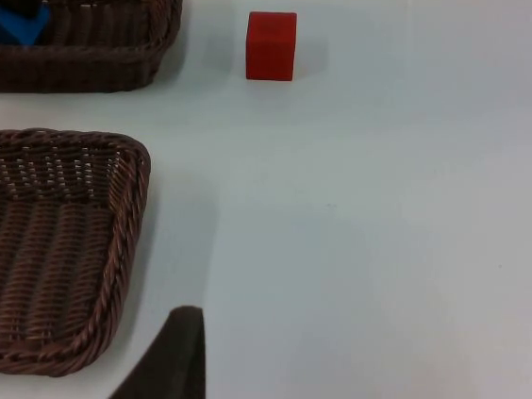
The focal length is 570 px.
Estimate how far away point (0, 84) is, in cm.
58.3
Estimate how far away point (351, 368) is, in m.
0.398
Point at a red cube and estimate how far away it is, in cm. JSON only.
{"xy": [273, 30], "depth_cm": 57.0}
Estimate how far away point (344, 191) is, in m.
0.500
